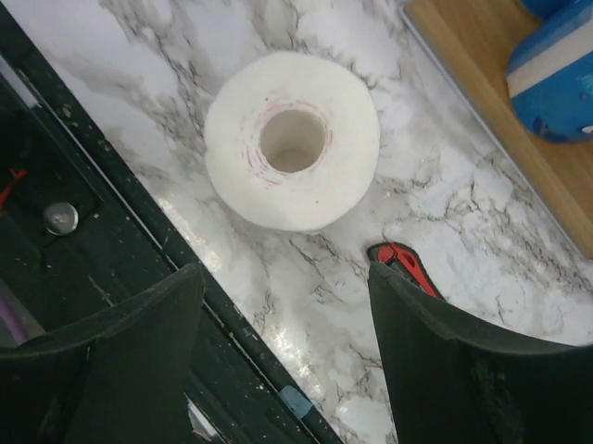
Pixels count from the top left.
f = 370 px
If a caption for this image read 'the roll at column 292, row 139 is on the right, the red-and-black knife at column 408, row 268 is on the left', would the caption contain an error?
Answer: Yes.
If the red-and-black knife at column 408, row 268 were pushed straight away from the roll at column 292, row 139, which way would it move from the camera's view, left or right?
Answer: Right.
